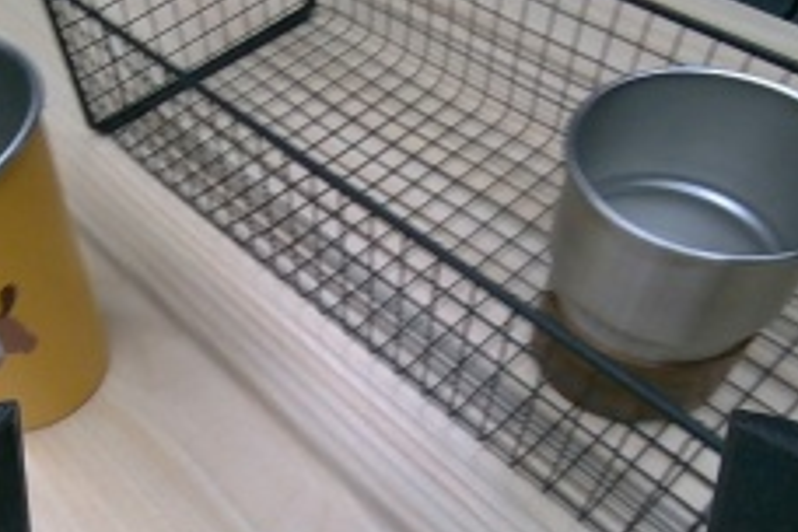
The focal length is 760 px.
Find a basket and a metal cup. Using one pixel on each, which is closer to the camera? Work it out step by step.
Basket: pixel (337, 92), depth ≈ 37.2 cm
Metal cup: pixel (719, 176), depth ≈ 24.6 cm
Compare the depths: 24.6 < 37.2
Closer to the camera: metal cup
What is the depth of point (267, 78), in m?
0.377
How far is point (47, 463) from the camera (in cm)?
26.7
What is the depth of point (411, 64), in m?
0.378
